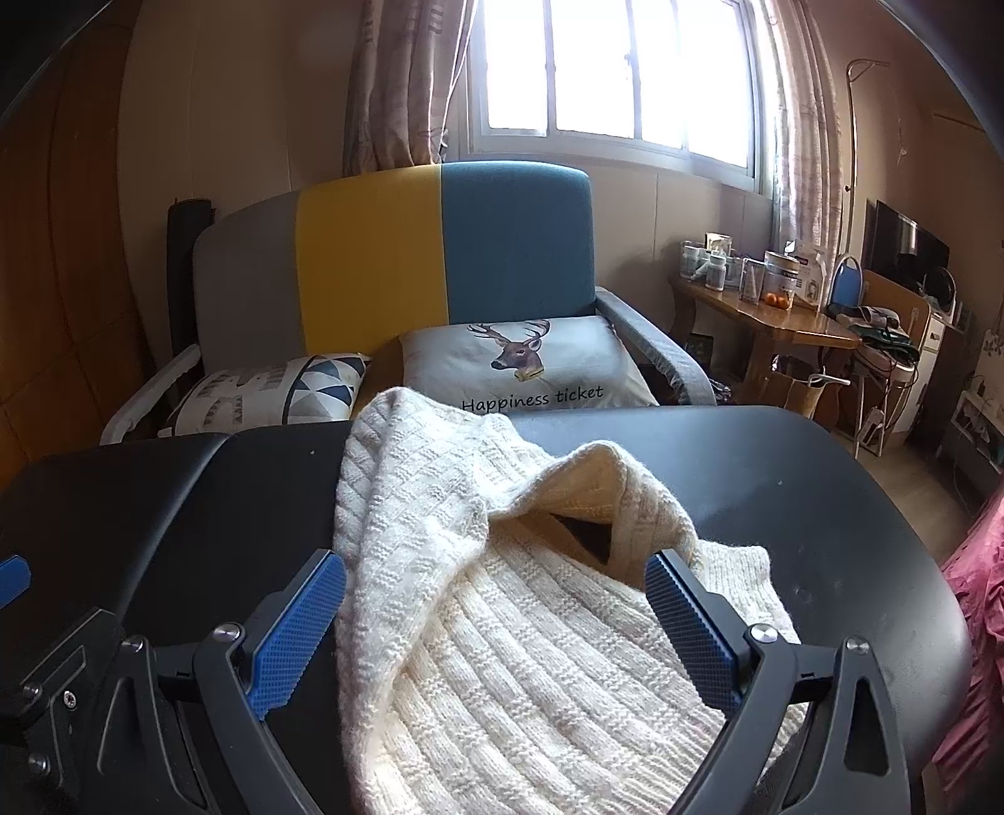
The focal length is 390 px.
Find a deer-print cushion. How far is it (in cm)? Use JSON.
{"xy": [559, 363], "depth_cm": 74.7}
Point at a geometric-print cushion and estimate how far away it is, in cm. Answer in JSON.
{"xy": [308, 389], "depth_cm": 72.6}
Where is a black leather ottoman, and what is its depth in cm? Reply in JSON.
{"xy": [789, 488], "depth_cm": 32.0}
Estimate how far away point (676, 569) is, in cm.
9.4
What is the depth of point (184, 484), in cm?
34.5
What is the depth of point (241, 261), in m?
0.81
